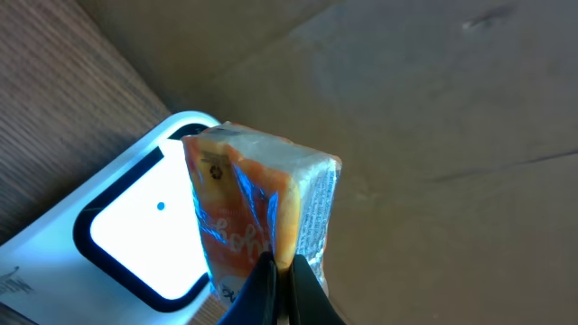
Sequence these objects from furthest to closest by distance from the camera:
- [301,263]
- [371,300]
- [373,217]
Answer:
[371,300] → [373,217] → [301,263]

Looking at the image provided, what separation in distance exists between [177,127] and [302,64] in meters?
0.092

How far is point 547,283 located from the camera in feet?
0.756

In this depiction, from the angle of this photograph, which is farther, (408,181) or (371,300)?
(371,300)

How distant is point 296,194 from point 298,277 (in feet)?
0.075

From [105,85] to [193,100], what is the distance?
0.204 feet

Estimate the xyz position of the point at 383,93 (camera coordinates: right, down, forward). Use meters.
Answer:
(0.061, -0.043, 0.184)

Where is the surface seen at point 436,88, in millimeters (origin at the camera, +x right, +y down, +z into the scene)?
(88, -43, 171)

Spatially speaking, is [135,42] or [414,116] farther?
[135,42]

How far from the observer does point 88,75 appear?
0.655ft

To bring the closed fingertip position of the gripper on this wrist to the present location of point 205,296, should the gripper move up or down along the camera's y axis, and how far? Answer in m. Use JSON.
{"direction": "down", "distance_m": 0.036}

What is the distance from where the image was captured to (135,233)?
5.27 inches

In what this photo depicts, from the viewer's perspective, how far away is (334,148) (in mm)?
222

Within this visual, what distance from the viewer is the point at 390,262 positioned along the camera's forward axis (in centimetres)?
28.1

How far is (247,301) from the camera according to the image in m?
0.063

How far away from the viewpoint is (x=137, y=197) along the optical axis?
13.6 cm

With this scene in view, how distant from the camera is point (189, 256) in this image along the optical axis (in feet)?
0.490

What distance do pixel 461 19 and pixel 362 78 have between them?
2.29 inches

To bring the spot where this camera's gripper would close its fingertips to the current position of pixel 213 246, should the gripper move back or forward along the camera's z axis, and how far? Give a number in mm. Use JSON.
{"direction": "forward", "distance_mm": 18}

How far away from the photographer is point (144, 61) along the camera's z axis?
0.226 m

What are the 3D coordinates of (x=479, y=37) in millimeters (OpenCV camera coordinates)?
(99, -64, 149)

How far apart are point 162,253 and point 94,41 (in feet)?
0.546

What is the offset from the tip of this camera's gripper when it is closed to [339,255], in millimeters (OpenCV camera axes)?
(55, 63, 207)

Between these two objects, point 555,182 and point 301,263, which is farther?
point 555,182

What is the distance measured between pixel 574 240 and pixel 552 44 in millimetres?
143

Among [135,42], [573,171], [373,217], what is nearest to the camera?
[573,171]

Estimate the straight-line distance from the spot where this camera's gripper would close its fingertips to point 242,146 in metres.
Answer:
0.043
